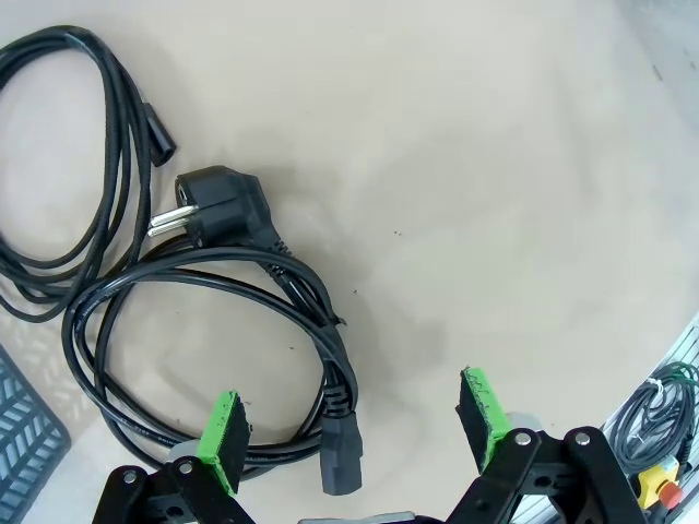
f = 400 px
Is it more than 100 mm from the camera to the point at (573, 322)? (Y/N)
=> Y
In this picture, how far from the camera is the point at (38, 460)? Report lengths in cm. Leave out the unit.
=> 16.7
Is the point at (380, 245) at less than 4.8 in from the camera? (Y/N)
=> N
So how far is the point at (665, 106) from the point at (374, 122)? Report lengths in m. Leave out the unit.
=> 0.214
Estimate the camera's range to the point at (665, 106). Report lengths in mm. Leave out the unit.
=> 195
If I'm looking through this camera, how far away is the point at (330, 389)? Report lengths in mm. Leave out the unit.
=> 187
